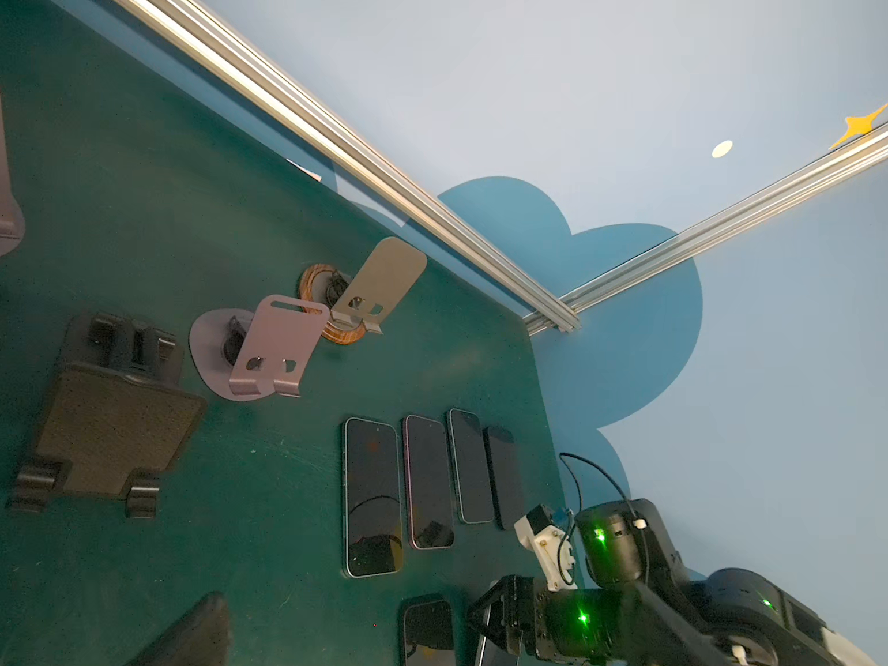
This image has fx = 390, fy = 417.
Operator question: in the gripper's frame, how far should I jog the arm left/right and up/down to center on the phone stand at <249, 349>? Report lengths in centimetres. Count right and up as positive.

[-12.7, -2.2]

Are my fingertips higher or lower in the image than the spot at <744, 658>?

higher

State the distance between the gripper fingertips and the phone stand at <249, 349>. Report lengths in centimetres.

24.6

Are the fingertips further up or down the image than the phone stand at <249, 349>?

down

